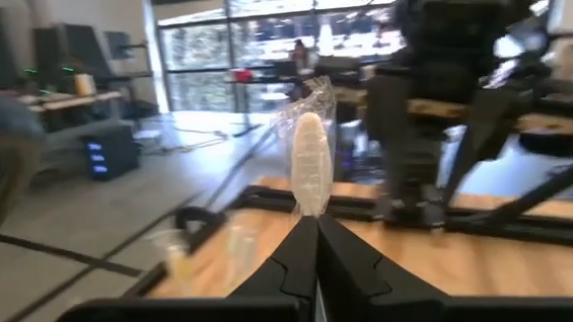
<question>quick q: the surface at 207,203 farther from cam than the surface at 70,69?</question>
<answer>no</answer>
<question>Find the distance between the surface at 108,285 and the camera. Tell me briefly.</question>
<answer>6.1 feet from the camera.</answer>
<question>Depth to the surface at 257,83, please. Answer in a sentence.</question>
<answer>The camera is 14.2 feet from the surface at 257,83.</answer>
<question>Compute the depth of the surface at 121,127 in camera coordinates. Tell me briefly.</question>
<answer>About 11.3 feet from the camera.</answer>
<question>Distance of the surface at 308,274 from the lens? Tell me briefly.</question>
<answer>0.2 feet or so.</answer>
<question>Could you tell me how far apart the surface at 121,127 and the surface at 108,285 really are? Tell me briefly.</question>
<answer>About 6.7 feet apart.</answer>
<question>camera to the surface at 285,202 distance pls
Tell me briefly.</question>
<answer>2.4 feet.</answer>
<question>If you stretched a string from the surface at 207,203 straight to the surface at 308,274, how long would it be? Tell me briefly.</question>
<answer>~9.2 feet</answer>
